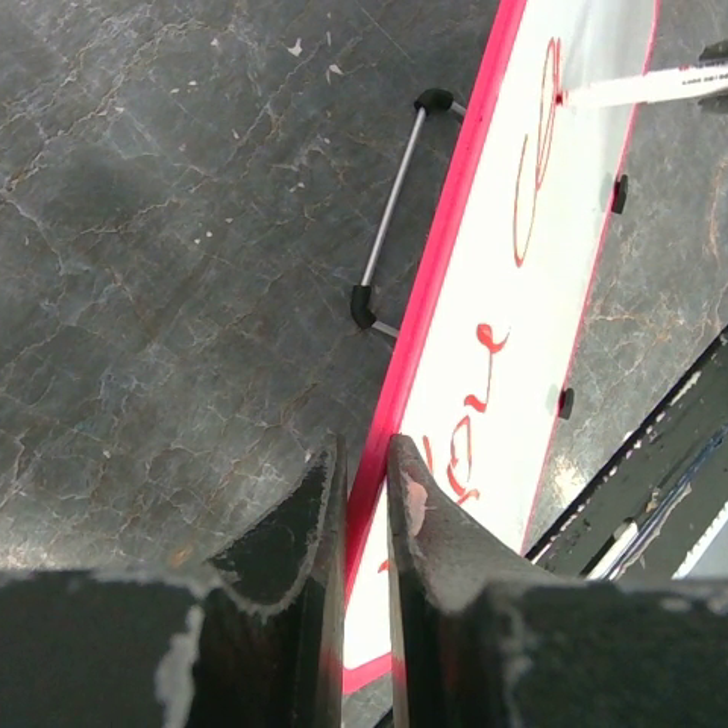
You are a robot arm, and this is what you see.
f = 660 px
- To blur out the part of the board near [492, 322] for privacy, which half of the image can stay sharp, right or left?
A) right B) left
- B
- Would rotating the camera to the left push the board near [492, 322] further from the centre of view?
A) yes B) no
- A
- If the image were mistakenly rotated 180 degrees, which side of centre would the white marker near [689, 82] land on, left or right?
A) right B) left
- B
- If you push the white marker near [689, 82] sideways from its left side, as seen from the camera, does it move away from the gripper or toward the gripper?
A) away from the gripper B) toward the gripper
- A
